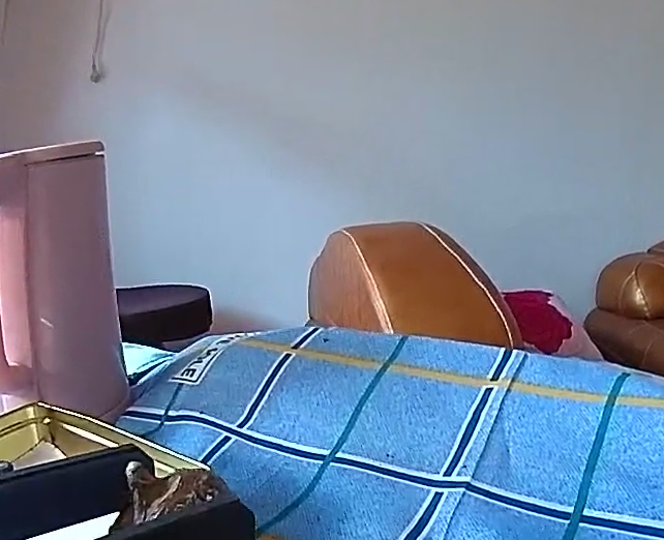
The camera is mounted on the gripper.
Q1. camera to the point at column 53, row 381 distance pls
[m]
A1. 0.451

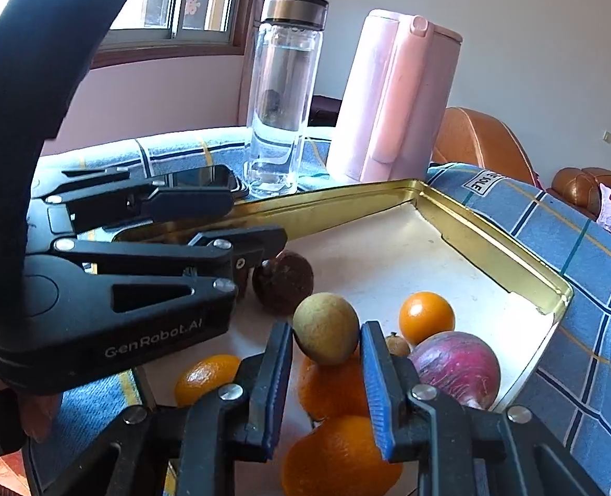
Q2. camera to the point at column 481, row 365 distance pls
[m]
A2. 0.122

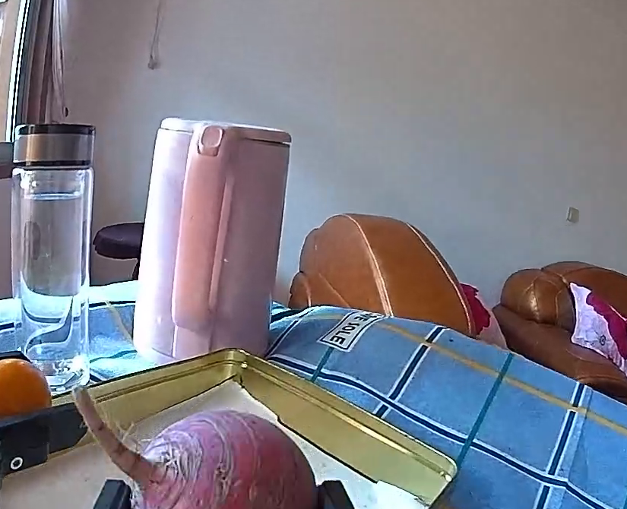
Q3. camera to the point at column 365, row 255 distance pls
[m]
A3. 1.395

